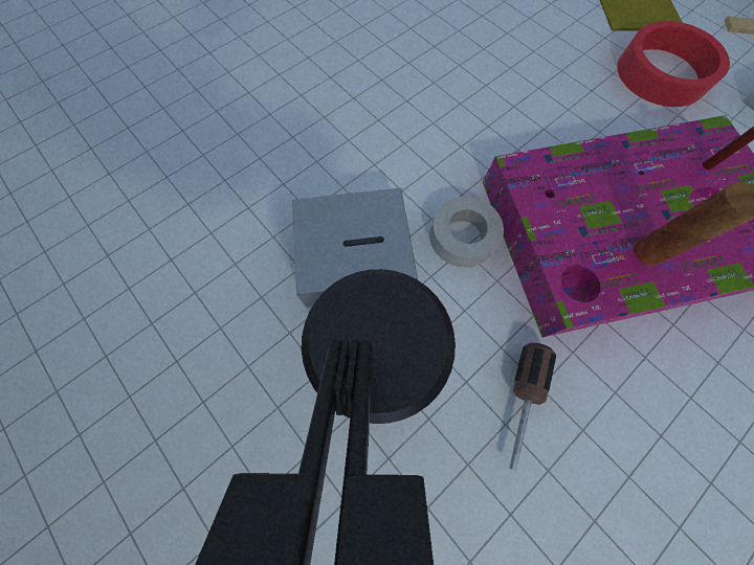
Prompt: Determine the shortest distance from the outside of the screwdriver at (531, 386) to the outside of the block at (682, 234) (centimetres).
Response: 1.1

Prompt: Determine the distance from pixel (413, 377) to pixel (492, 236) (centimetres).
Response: 17.5

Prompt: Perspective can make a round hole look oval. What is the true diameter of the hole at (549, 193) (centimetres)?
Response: 0.8

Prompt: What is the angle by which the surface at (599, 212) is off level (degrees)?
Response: 0

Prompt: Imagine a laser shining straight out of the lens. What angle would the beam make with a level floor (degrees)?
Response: 70

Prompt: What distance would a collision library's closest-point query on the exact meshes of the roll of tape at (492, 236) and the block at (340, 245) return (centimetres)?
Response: 2.3

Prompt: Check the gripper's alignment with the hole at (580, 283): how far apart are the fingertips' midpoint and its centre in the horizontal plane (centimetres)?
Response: 16.8

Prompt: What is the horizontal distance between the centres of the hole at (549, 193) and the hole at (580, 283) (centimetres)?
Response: 7.7

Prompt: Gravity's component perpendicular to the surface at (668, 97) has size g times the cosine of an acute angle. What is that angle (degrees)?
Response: 90

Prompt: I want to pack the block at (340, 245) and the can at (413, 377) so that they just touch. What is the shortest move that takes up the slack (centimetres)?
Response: 2.1

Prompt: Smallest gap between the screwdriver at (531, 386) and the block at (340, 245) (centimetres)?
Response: 9.1

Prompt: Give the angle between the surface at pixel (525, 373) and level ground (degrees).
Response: 53

